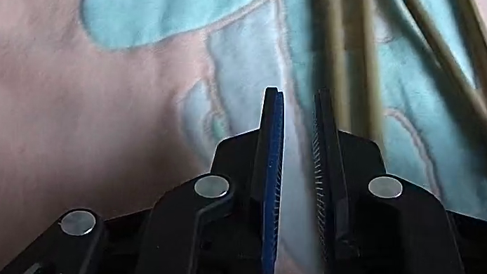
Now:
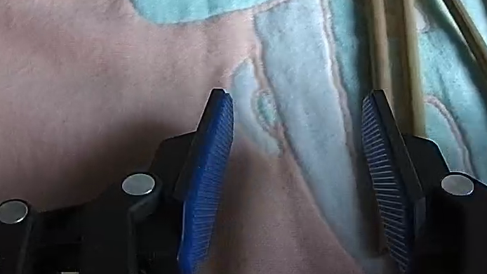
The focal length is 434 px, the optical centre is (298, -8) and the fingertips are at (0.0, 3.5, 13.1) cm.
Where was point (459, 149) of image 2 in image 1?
[422, 163]
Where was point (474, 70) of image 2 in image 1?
[440, 79]
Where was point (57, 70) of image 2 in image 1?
[16, 100]
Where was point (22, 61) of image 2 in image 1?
out of view
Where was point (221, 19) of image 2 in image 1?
[174, 40]
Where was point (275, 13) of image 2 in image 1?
[229, 31]
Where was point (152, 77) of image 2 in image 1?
[106, 103]
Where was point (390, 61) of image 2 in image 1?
[347, 74]
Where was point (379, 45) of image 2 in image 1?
[336, 58]
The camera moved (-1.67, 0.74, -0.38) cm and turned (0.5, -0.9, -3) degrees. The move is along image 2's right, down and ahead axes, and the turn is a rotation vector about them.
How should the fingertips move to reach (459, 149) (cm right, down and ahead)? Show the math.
Same point in image 1: (422, 163)
Lens distortion: too large to triangulate
Estimated depth ≈ 15.4 cm
Right of the camera ≈ 6.3 cm
Down from the camera ≈ 6.1 cm
Offset = (right, down, depth) - fingertips = (6.3, 6.1, 15.4) - (0.0, 3.5, 13.1) = (6.3, 2.6, 2.3) cm
Is that point where the fingertips would close? no
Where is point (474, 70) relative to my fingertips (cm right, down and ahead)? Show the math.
Same point in image 1: (440, 79)
Lens distortion: too large to triangulate
Estimated depth ≈ 18.1 cm
Right of the camera ≈ 7.9 cm
Down from the camera ≈ 3.5 cm
Offset = (right, down, depth) - fingertips = (7.9, 3.5, 18.1) - (0.0, 3.5, 13.1) = (7.9, 0.0, 5.0) cm
Is that point where the fingertips would close? no
